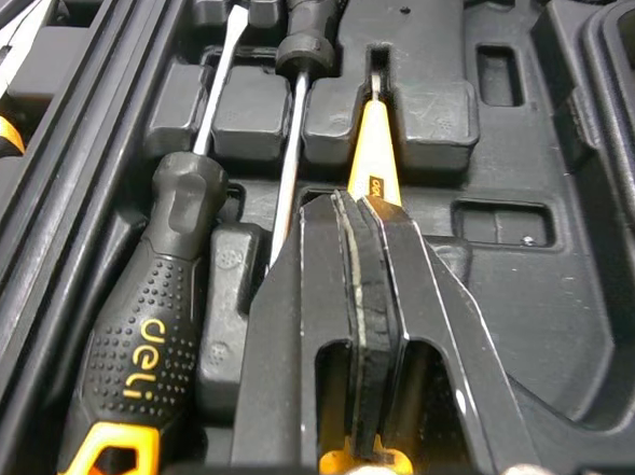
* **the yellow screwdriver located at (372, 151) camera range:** 0.117m
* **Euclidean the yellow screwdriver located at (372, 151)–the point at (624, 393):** 0.084m
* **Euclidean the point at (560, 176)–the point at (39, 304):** 0.145m
